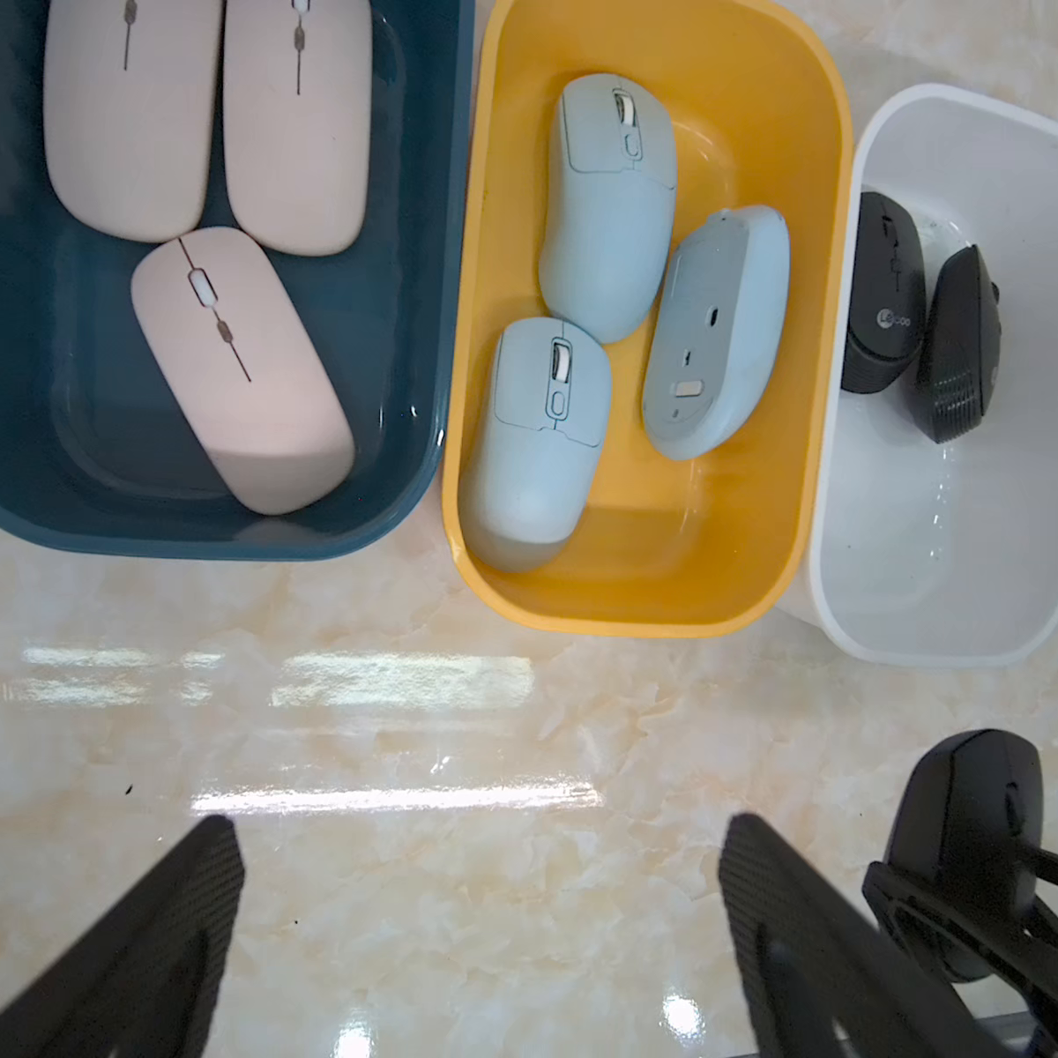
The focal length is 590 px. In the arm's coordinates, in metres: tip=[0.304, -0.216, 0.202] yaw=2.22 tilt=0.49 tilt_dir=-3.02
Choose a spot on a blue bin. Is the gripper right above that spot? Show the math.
Blue bin: at (55, 431)
Going straight down, the gripper lands at: (381, 611)
Gap right in the image ≈ -0.129 m
Gap up in the image ≈ 0.075 m
Image right, in the arm's axes = (cos(yaw), sin(yaw)) = (cos(2.22), sin(2.22)) = (-0.605, 0.797)
Image up, in the arm's axes = (-sin(yaw), cos(yaw)) = (-0.797, -0.605)
Move = gap right × image right + gap up × image up = -0.129 × (-0.605, 0.797) + 0.075 × (-0.797, -0.605) = (0.018, -0.148) m
Target = tip + move = (0.304, -0.216) + (0.018, -0.148) = (0.322, -0.364) m
Length of the move = √(0.018² + (-0.148)²) = 0.149 m
Lined up (within 0.02 m)? 0.149 ≥ 0.02, so no
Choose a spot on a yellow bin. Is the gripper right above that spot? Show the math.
Yellow bin: at (683, 553)
Going straight down, the gripper lands at: (381, 611)
Gap right in the image ≈ 0.155 m
Gap up in the image ≈ 0.022 m
Image right, in the arm's axes = (cos(yaw), sin(yaw)) = (cos(2.22), sin(2.22)) = (-0.605, 0.797)
Image up, in the arm's axes = (-sin(yaw), cos(yaw)) = (-0.797, -0.605)
Move = gap right × image right + gap up × image up = 0.155 × (-0.605, 0.797) + 0.022 × (-0.797, -0.605) = (-0.111, 0.110) m
Target = tip + move = (0.304, -0.216) + (-0.111, 0.110) = (0.193, -0.106) m
Length of the move = √((-0.111)² + 0.110²) = 0.156 m
Lined up (within 0.02 m)? 0.156 ≥ 0.02, so no
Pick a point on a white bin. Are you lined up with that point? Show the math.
White bin: at (936, 578)
Going straight down, the gripper lands at: (381, 611)
Gap right in the image ≈ 0.324 m
Gap up in the image ≈ 0.002 m
Image right, in the arm's axes = (cos(yaw), sin(yaw)) = (cos(2.22), sin(2.22)) = (-0.605, 0.797)
Image up, in the arm's axes = (-sin(yaw), cos(yaw)) = (-0.797, -0.605)
Move = gap right × image right + gap up × image up = 0.324 × (-0.605, 0.797) + 0.002 × (-0.797, -0.605) = (-0.198, 0.257) m
Target = tip + move = (0.304, -0.216) + (-0.198, 0.257) = (0.106, 0.041) m
Length of the move = √((-0.198)² + 0.257²) = 0.324 m
Lined up (within 0.02 m)? 0.324 ≥ 0.02, so no
